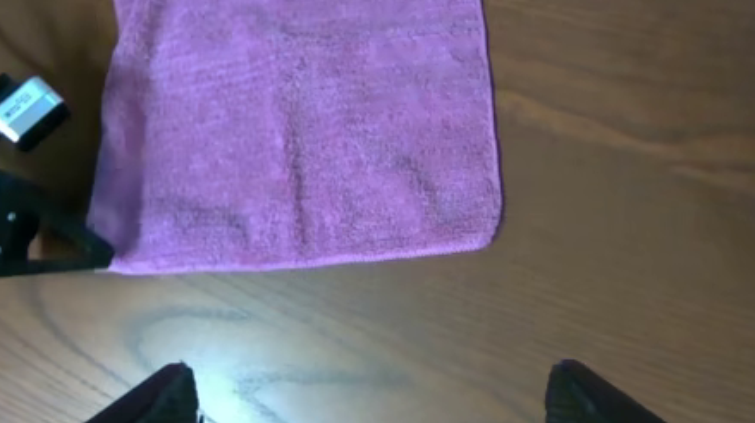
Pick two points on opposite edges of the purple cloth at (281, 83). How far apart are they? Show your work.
Actual size ≈ 28.6 cm
Opposite edges: (107, 83), (489, 83)
Size in the image = 489 − 107 = 382 px
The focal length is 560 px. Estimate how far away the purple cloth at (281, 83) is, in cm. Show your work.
Depth = focal length × actual size / size in the image = 560 × 28.6 / 382 = 41.9 cm
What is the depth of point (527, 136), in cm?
36.6
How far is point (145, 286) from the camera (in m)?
0.401
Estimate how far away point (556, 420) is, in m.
0.092
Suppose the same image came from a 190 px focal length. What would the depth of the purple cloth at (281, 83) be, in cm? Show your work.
Depth = focal length × actual size / size in the image = 190 × 28.6 / 382 = 14.2 cm
